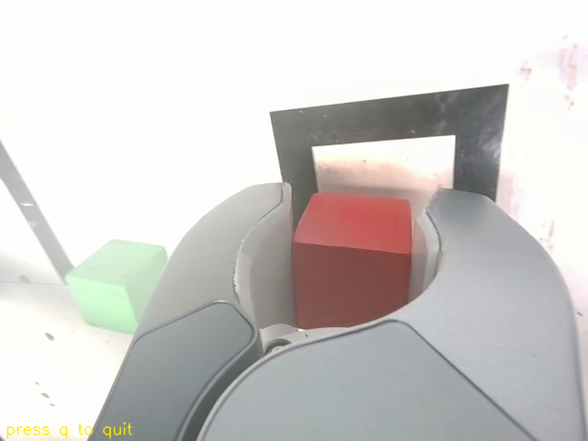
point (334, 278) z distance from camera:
0.118 meters
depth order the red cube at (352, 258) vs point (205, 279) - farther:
the red cube at (352, 258)
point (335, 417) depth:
0.050 meters
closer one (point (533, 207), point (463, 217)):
point (463, 217)
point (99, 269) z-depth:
0.204 meters
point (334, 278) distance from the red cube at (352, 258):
0.010 meters
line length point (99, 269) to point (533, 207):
0.223 meters
